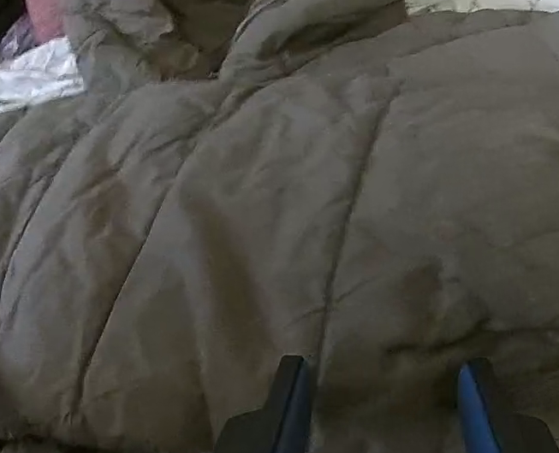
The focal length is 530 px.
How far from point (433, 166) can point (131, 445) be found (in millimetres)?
123

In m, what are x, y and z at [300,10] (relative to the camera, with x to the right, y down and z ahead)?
(0.009, -0.133, 0.308)

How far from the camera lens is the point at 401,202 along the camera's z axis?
0.479ft

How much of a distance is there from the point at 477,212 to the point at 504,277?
20 mm

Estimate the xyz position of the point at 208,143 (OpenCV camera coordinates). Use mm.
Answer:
(-28, -32, 201)

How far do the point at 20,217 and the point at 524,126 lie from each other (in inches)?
8.23

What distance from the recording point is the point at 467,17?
294mm

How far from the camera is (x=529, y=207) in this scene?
5.08 inches

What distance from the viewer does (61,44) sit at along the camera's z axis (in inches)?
18.76

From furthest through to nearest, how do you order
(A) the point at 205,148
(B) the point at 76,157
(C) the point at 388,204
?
(B) the point at 76,157
(A) the point at 205,148
(C) the point at 388,204

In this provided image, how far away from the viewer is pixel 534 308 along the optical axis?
0.389 feet

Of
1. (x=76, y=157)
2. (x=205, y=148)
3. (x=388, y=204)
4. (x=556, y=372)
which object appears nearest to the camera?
(x=556, y=372)

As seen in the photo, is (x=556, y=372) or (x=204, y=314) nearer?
(x=556, y=372)

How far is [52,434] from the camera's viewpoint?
0.528 feet

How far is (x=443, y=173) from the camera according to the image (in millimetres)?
144

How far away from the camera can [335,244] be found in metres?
0.151

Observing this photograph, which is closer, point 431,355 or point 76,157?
point 431,355

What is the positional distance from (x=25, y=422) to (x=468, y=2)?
403 millimetres

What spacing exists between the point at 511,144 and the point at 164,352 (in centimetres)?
11.8

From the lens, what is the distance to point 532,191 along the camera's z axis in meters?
0.131

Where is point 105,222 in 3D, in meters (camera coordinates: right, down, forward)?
(-0.067, -0.002, 0.194)

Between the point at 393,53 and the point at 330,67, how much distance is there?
37mm
